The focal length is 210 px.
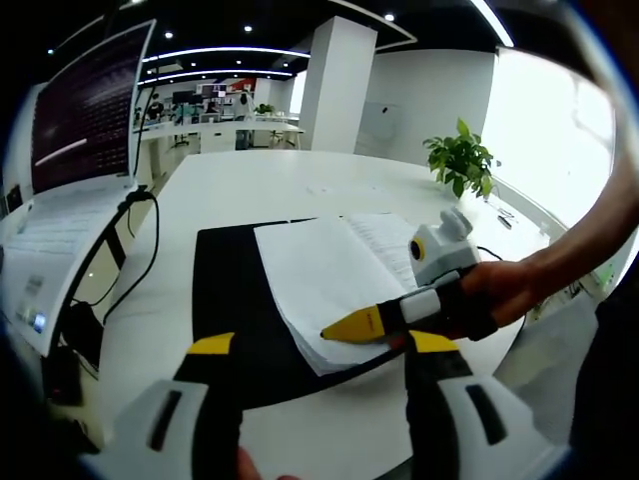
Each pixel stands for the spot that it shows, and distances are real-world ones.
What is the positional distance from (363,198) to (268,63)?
7222 mm

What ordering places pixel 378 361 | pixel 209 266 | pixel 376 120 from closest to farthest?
pixel 378 361 < pixel 209 266 < pixel 376 120

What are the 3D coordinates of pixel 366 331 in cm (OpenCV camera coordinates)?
(4.0, 8.2, 17.4)

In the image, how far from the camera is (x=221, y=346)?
84 mm

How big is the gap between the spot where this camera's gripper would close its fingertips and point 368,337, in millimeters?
76

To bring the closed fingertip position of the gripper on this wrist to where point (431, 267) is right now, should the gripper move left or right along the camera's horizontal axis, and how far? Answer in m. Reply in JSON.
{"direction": "right", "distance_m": 0.112}

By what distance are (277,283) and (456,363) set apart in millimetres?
251

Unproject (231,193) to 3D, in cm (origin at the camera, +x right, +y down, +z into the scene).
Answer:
(-23.8, -12.2, 50.5)

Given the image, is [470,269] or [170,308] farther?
[170,308]

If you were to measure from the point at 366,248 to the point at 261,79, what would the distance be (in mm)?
7799

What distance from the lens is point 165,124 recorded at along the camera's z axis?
315.1 centimetres

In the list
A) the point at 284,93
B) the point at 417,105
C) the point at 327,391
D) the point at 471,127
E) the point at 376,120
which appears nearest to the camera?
the point at 327,391

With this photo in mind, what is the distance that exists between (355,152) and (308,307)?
152.26 inches

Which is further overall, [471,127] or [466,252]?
[471,127]

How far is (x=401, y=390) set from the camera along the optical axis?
17.6 cm

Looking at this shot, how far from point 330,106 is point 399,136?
1134 millimetres

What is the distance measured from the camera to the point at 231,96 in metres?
3.719

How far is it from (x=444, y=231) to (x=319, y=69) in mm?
3051

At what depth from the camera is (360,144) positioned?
3501mm

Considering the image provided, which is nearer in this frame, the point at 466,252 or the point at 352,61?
the point at 466,252

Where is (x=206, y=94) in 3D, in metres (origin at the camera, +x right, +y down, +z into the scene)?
(-2.556, -3.213, 3.286)

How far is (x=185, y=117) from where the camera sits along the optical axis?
148.17 inches

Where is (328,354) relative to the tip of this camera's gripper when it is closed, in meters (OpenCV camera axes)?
(0.004, 0.067, 0.092)

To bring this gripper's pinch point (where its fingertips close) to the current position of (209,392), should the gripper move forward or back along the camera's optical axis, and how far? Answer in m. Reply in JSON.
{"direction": "back", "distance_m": 0.064}

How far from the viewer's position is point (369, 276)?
31.8 cm

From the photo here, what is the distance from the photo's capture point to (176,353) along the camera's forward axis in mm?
166

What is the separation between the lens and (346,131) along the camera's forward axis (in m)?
2.782
